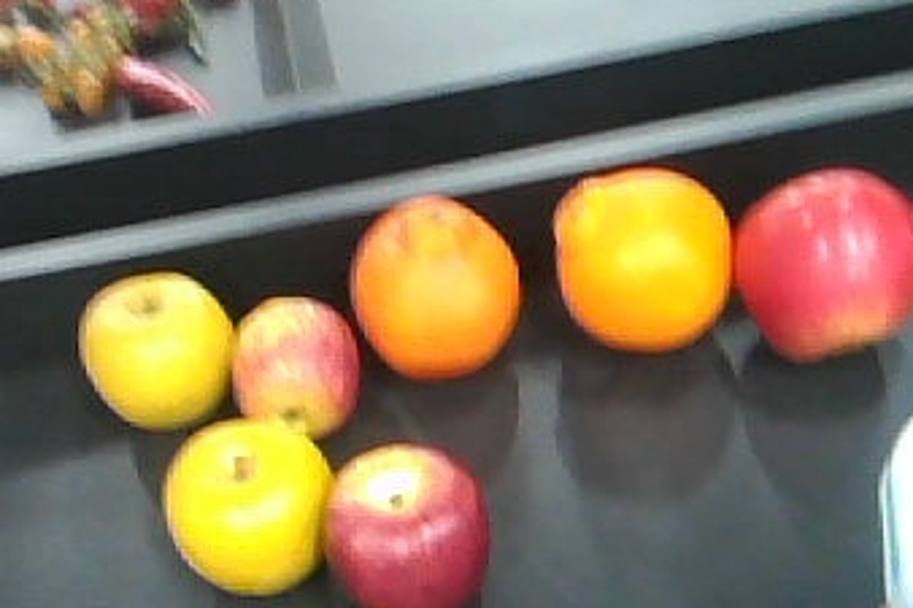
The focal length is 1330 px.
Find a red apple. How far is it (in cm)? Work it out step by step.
Pixel: (833, 247)
Edges: (803, 178), (859, 347)
Size in pixels = √((859 - 803)² + (347 - 178)²) = 178 px
Physical size ≈ 9.0 cm
Distance from the camera = focal length · physical size / size in pixels = 1330 · 9.0 / 178 = 67.2 cm
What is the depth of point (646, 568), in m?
0.64
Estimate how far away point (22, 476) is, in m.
0.72
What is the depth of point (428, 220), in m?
0.69
